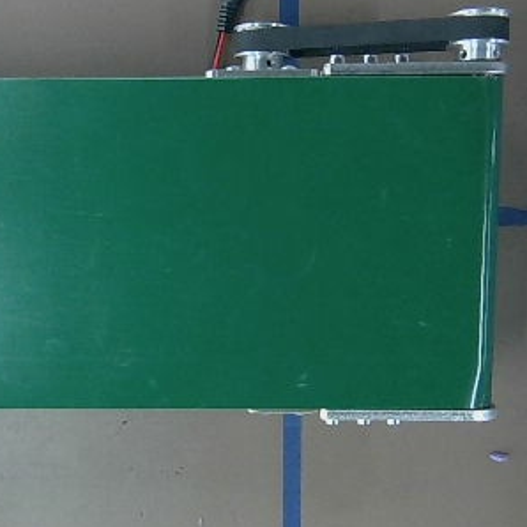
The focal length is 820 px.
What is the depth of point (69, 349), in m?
0.382
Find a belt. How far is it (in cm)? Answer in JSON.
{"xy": [80, 237], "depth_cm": 37.4}
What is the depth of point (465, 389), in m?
0.376
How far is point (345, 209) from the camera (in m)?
0.369
